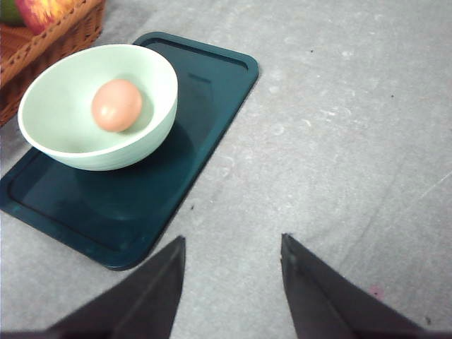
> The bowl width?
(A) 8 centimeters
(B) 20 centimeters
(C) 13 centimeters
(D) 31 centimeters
C
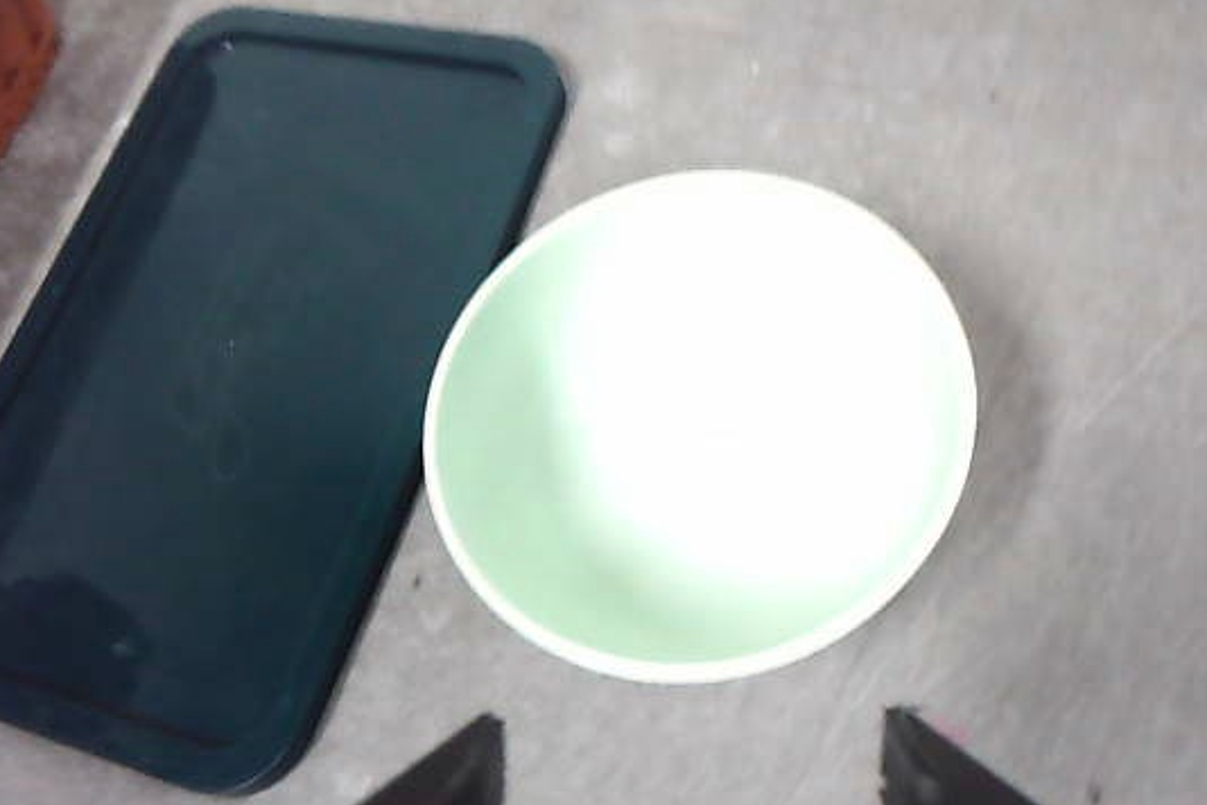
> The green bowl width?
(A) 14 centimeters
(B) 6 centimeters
A
